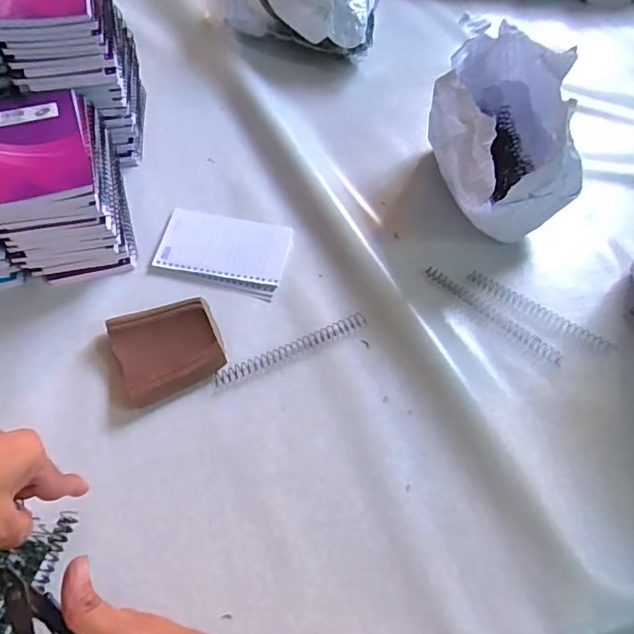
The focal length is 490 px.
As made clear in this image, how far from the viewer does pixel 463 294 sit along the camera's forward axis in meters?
0.49

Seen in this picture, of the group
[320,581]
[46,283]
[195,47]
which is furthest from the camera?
[195,47]

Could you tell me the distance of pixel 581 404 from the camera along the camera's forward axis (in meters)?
0.46

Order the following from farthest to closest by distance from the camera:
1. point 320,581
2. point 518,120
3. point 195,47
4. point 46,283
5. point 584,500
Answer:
point 195,47 → point 518,120 → point 46,283 → point 584,500 → point 320,581

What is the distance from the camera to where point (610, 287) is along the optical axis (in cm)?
52.7

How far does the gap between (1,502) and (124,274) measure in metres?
0.28

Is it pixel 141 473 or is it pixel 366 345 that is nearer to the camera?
pixel 141 473

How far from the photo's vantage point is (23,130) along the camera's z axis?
1.365 ft

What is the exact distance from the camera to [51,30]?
16.42 inches

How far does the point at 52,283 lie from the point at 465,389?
1.331 ft

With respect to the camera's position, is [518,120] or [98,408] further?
[518,120]

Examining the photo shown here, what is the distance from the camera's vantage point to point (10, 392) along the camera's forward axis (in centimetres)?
41.4

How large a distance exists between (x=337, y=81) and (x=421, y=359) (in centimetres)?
43.2

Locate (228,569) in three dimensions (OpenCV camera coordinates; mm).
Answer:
(-65, 187, 361)

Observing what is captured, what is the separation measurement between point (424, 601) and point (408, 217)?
0.37m

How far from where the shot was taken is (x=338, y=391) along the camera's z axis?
1.444 feet

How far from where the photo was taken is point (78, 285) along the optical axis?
0.47 metres

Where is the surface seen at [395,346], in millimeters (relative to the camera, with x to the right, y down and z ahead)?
(74, 28, 461)

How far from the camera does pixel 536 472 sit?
1.342 feet

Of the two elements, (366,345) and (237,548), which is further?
(366,345)

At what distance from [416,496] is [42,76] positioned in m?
0.50

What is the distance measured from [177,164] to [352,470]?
0.40 meters

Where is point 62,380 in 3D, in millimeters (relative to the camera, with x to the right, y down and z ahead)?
(-225, 56, 426)
